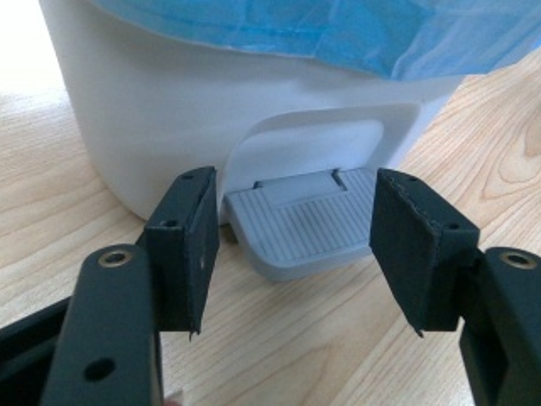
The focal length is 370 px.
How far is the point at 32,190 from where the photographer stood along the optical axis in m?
0.163

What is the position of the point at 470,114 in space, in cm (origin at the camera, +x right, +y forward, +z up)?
(15.0, 27.2, 6.6)

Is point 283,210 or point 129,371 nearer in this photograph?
point 129,371

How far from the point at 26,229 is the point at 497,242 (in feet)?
0.758

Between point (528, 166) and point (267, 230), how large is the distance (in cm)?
21.1

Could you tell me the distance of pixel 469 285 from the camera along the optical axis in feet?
0.255

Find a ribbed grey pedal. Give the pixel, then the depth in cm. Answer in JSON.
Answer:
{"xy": [298, 229], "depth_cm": 13.9}

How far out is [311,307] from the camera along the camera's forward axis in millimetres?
155

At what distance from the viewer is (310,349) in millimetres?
144

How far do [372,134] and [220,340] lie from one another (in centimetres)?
10.1

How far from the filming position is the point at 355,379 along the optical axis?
0.140m

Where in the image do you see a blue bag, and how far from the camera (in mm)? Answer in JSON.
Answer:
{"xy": [337, 27], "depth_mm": 77}

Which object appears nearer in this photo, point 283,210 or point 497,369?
point 497,369

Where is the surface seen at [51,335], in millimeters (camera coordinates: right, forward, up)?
(-42, 70, -25)

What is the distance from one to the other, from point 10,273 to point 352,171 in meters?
0.145

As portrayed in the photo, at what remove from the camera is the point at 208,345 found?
0.137 metres

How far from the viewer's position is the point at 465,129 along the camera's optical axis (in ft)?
0.848

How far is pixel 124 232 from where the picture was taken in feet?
0.521

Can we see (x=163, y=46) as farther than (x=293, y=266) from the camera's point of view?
No
